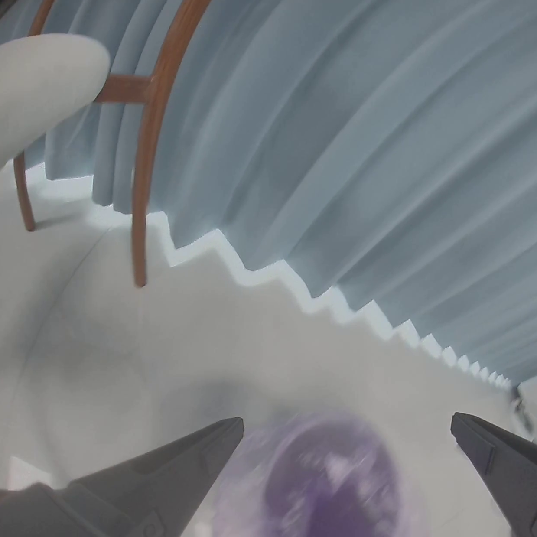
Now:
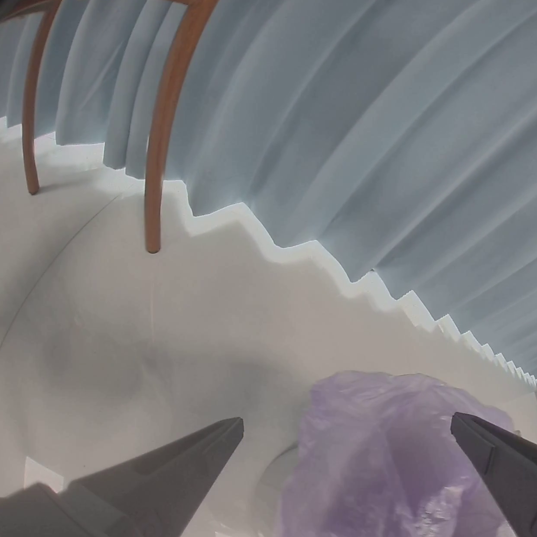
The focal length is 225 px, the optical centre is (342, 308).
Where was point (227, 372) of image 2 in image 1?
[207, 382]
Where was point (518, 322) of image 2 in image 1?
[479, 328]
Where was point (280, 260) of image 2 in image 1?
[251, 283]
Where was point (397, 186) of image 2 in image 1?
[350, 219]
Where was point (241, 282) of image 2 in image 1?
[217, 306]
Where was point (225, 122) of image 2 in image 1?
[195, 176]
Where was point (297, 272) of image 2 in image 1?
[266, 292]
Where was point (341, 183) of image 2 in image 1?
[301, 218]
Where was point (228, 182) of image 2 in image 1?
[203, 218]
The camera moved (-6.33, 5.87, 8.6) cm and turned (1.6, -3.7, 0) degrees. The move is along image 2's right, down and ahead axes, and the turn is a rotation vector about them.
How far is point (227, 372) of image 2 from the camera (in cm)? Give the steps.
Match in image 1: (207, 382)
Lens distortion: too large to triangulate
Depth ≈ 31.5 cm
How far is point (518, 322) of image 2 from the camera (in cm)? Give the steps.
Match in image 1: (479, 328)
Lens distortion: too large to triangulate
Depth ≈ 83.9 cm
